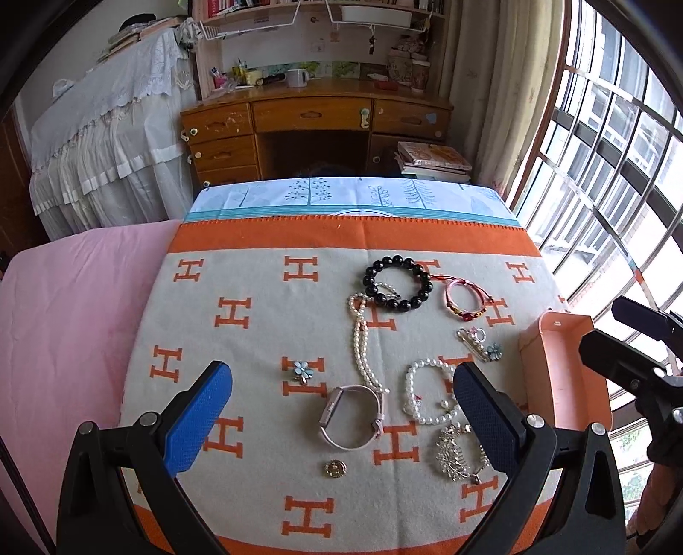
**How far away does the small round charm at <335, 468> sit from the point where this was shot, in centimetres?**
20.4 centimetres

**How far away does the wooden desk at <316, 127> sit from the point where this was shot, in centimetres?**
94.6 centimetres

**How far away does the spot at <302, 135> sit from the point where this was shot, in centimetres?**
117.1 centimetres

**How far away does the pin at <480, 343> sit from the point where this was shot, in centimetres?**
28.5 centimetres

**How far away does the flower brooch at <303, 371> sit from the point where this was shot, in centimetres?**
25.4 centimetres

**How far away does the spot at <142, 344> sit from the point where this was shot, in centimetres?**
27.1 centimetres

